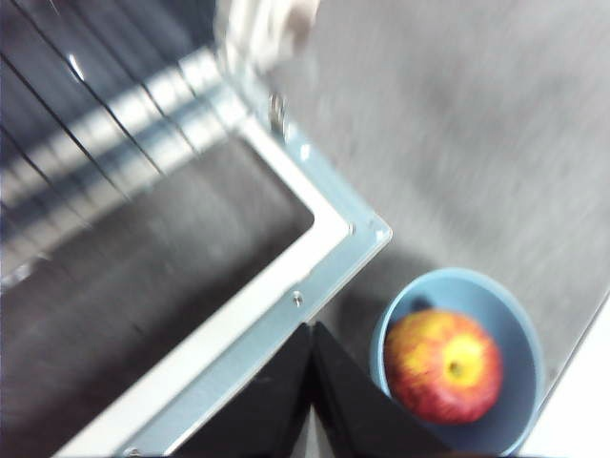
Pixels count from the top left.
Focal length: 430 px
**Distance of the point at 229,164 from the lens? (in cm) A rough figure will do.**
approx. 34 cm

**From the point at 229,164, how far is the point at 498,381? (in cm) A rough figure will do.**
approx. 24 cm

**How far is the point at 593,213 from me, looking through this camera? (in cm) A rough figure will do.**
approx. 44 cm

**How far away does the point at 554,185 sit from the point where this was shot? (in cm) A rough figure will do.**
approx. 43 cm

**Distance from camera to the point at 319,296: does it exceed 60 cm?**
no

**From where the camera stands, is the point at 302,233 or the point at 224,361 closer?**
the point at 224,361

**Please tell me the depth of the point at 498,381 as seen from the camera. (in cm) A rough figure will do.**
approx. 28 cm

**How far is the point at 319,296 from the point at 302,233? (in cm) A rough figure will do.**
approx. 7 cm

